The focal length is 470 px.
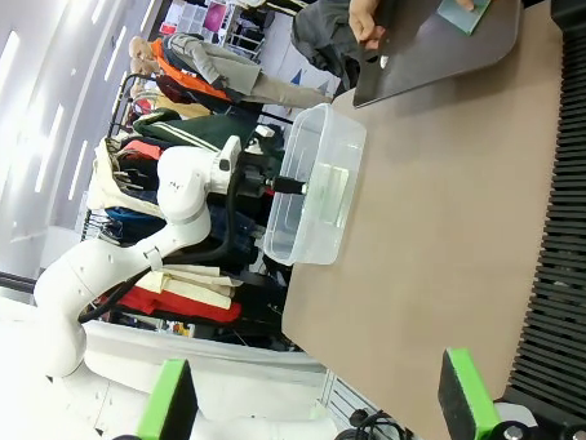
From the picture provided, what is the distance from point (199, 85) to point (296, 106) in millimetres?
813

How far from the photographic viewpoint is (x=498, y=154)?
1.792 feet

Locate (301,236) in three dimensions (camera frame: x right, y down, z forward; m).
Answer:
(0.015, 0.031, 0.859)

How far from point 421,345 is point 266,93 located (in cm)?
316.4

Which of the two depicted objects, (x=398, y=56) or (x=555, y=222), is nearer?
(x=555, y=222)

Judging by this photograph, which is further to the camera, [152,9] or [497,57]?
[152,9]

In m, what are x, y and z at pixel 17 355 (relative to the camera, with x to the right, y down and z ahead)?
(-1.141, 0.549, 1.630)

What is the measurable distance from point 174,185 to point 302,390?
1.484m

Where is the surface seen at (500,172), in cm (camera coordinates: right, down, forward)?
(25.7, -6.1, 53.8)

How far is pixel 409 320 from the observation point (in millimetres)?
646

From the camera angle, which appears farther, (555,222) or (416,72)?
(416,72)

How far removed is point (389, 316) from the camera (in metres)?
0.699

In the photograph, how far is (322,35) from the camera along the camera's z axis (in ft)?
7.247

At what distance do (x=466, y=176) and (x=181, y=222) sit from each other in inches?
22.28

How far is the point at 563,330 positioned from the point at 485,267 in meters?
0.159

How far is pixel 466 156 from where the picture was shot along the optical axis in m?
0.609

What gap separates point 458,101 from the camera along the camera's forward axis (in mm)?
651

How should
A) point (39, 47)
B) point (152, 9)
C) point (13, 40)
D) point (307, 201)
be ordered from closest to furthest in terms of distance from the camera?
point (307, 201), point (13, 40), point (39, 47), point (152, 9)

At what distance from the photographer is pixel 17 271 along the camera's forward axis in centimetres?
476.8

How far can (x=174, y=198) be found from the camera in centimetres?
89.7

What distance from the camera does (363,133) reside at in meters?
0.917

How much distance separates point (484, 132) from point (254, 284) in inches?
71.12

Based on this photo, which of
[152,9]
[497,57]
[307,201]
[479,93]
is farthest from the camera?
[152,9]
